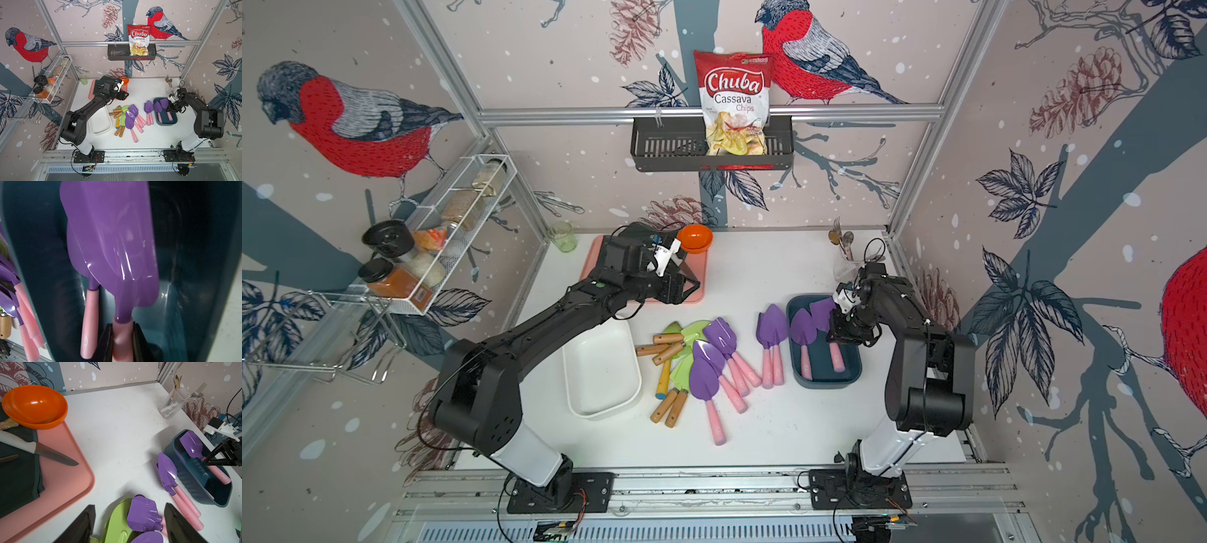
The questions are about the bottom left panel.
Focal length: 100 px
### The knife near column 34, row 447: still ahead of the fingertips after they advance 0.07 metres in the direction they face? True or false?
true

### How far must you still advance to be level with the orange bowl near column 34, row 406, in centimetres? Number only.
20.7

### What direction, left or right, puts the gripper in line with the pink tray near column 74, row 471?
left

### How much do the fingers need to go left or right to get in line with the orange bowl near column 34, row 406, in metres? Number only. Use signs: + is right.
-0.236

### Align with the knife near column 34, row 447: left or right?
left

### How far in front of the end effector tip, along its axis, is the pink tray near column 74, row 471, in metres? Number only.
0.137

